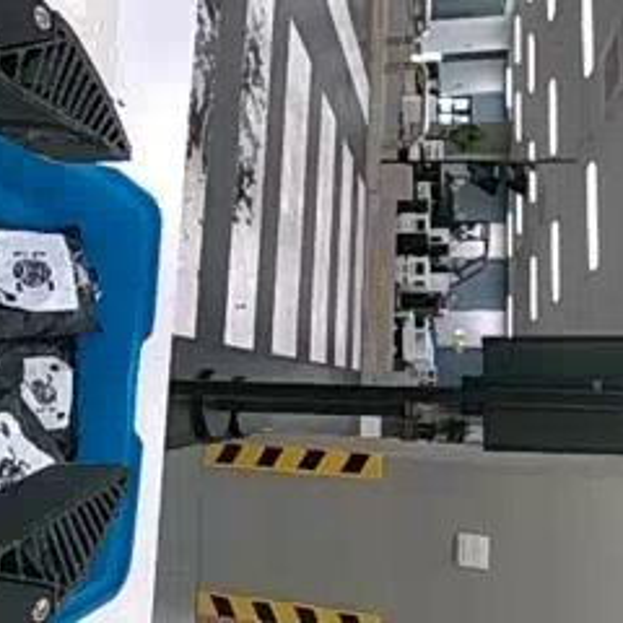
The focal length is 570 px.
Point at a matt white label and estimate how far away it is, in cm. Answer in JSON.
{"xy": [27, 271], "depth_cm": 38.2}
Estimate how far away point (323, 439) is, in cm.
267.0
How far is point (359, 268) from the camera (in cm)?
661.1
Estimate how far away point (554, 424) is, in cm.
161.7
